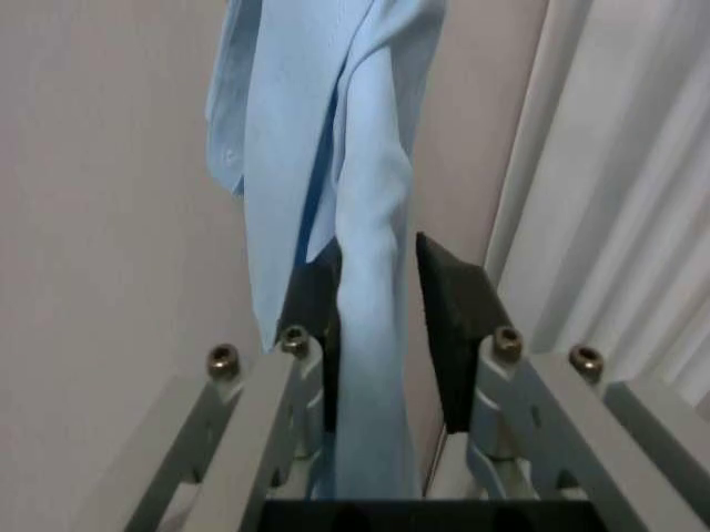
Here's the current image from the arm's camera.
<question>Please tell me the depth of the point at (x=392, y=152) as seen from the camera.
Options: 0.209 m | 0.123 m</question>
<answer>0.123 m</answer>
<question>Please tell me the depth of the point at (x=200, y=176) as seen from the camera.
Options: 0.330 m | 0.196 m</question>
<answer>0.330 m</answer>
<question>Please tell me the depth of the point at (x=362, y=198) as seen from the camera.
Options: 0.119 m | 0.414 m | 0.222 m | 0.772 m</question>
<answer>0.119 m</answer>
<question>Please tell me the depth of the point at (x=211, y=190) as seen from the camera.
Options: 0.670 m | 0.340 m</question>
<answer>0.340 m</answer>
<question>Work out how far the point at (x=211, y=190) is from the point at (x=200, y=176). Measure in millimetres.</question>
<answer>14 mm.</answer>
